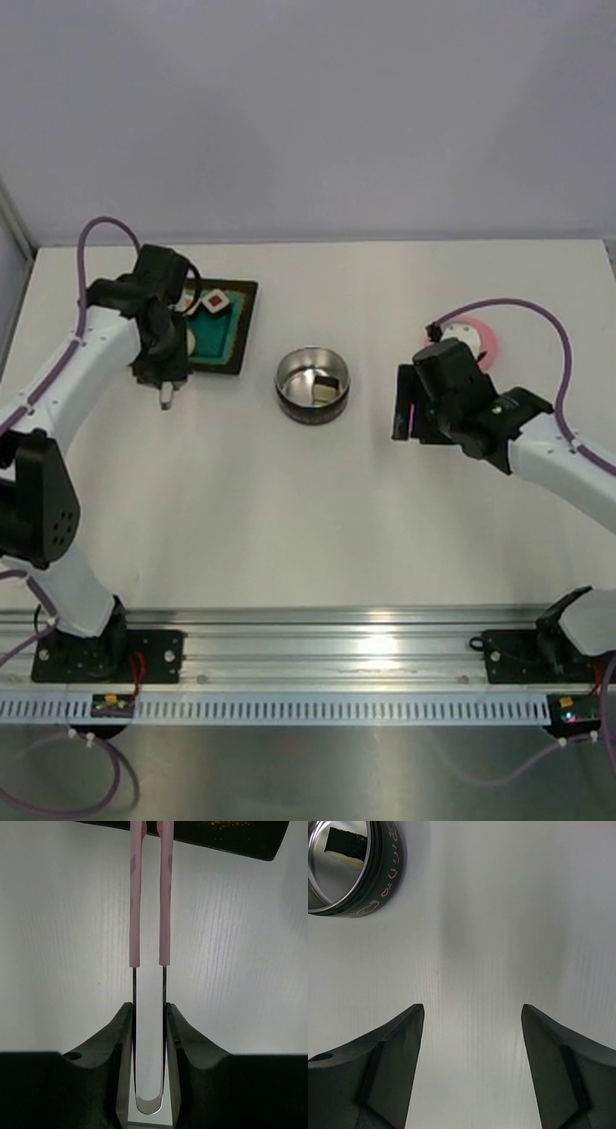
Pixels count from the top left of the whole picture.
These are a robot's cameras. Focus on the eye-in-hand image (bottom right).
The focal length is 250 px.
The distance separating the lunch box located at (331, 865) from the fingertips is 9.3 inches.
